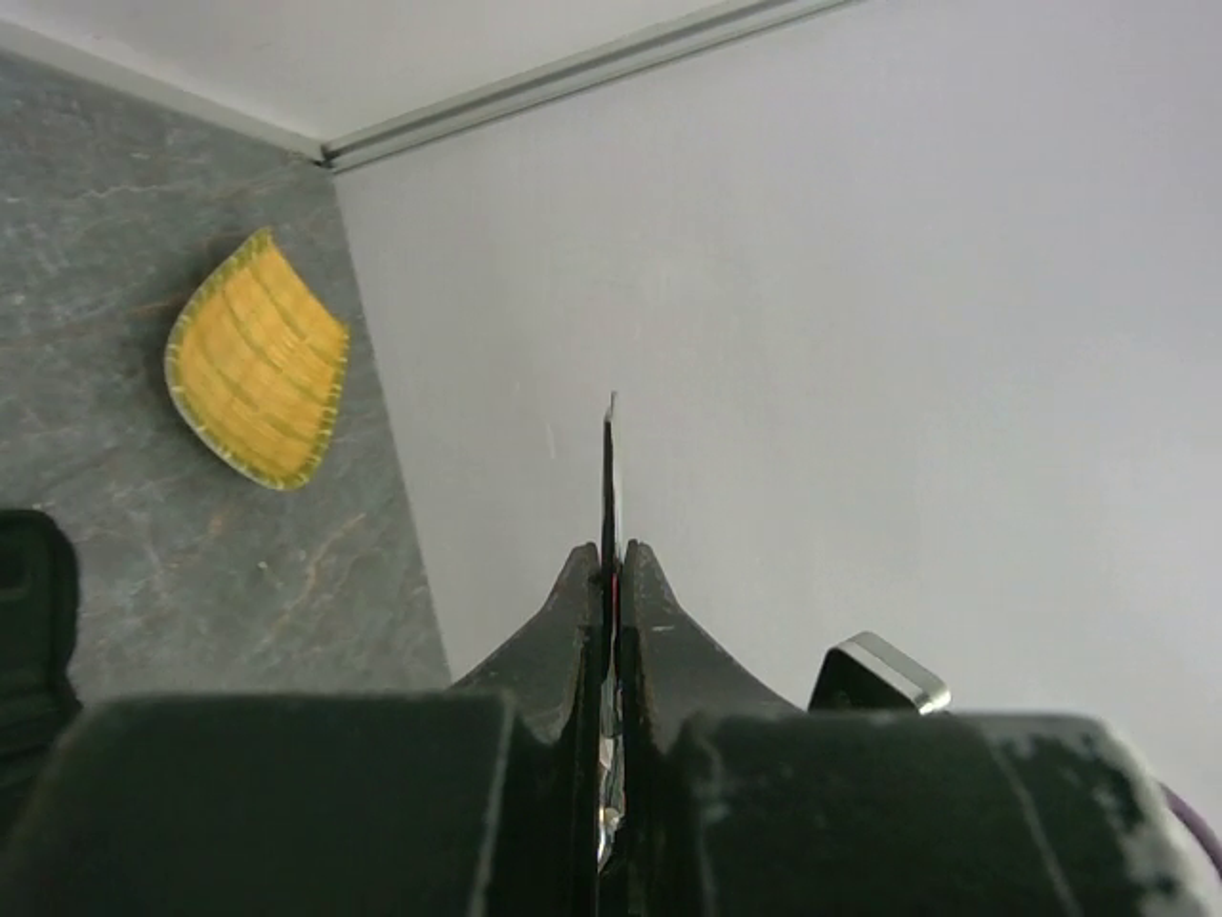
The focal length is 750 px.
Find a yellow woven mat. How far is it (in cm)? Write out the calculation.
Position in the image: (258, 383)
Endpoints: (195, 292), (330, 438)
Apparent span = sqrt((330 - 195)^2 + (438 - 292)^2) = 199 px
True span ≈ 16.6 cm
Distance = focal length * true span / apparent span = 750 * 16.6 / 199 = 62.6 cm
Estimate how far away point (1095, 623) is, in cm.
72.5
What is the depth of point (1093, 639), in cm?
72.8
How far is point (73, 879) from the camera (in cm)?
2.9
